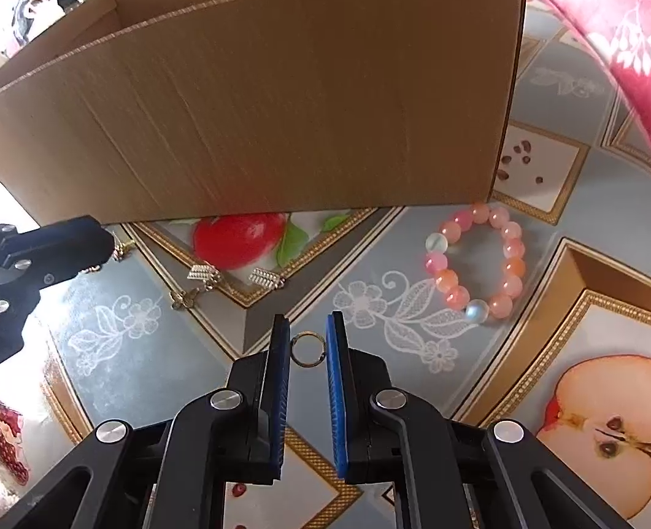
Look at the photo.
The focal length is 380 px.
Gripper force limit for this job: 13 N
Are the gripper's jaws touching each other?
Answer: No, they are slightly apart with a ring visible between them.
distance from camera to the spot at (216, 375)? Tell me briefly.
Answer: It's about 149 mm away.
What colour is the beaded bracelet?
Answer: Pink and orange, with some pale beads
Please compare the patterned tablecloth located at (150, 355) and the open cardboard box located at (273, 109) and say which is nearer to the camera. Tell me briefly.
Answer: It's the open cardboard box.
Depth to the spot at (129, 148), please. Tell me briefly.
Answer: It's 154 mm away.
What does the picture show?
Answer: A black gripper reaches toward a small ring on a fruit-and-flower patterned surface, with a beaded bracelet, other small jewellery and a cardboard box nearby.
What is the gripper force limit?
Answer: 13 N
